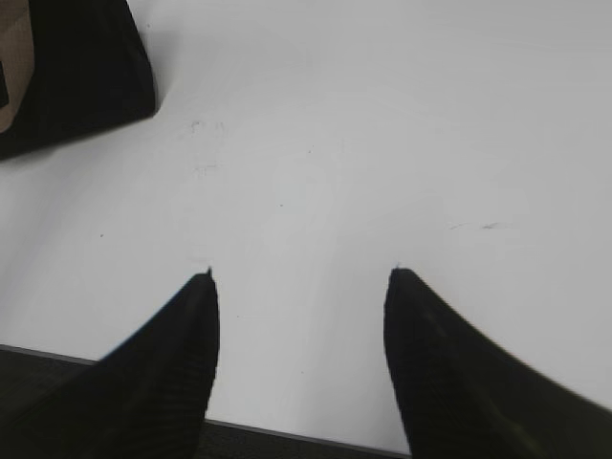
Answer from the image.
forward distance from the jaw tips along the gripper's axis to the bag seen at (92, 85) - 341 millimetres
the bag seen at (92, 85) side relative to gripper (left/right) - Left
